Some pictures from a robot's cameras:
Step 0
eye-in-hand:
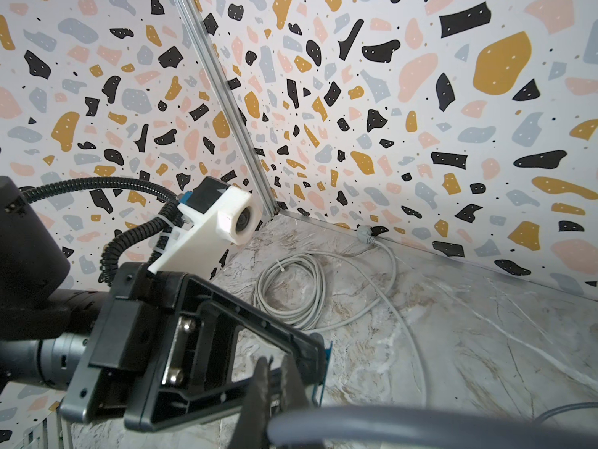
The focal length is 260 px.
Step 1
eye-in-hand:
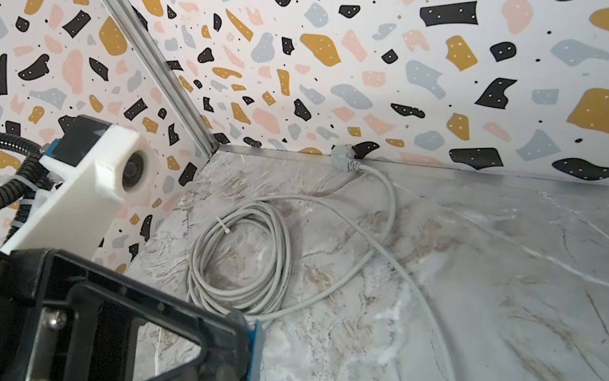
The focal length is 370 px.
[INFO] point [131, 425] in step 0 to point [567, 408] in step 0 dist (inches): 19
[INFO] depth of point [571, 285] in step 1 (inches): 17
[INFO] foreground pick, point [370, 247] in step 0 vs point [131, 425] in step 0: point [131, 425] in step 0
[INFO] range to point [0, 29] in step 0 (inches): 15
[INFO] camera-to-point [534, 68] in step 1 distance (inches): 18
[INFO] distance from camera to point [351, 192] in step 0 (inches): 25
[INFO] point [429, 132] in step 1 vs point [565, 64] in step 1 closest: point [565, 64] in step 1
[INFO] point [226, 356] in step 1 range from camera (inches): 5
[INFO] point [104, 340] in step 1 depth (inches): 5
